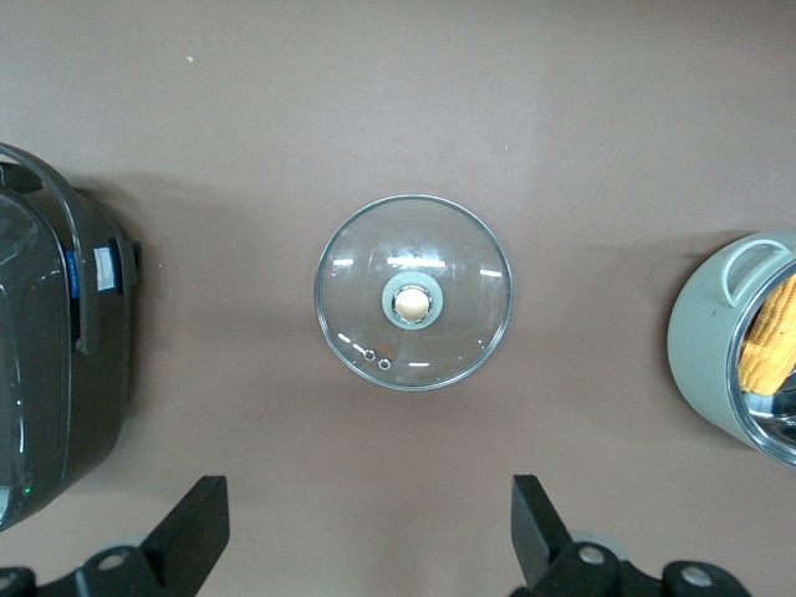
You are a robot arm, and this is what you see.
Check whether the lid measures more than 38 centimetres from side to side.
(A) No
(B) Yes
Answer:
(A) No
How far is the lid seen at [413, 292] from the corn seen at [768, 337]?
(A) 357.0 centimetres
(B) 168.1 centimetres
(C) 79.1 centimetres
(D) 37.3 centimetres
Answer:
(D) 37.3 centimetres
